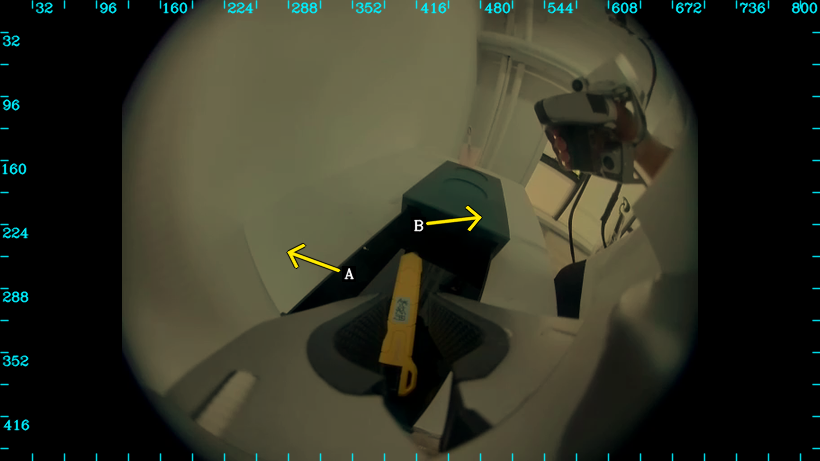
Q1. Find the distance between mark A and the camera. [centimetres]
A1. Estimated at 14.3 cm.

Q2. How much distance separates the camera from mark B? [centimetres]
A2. I'd estimate 17.5 cm.

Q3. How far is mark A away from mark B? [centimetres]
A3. About 26.0 cm.

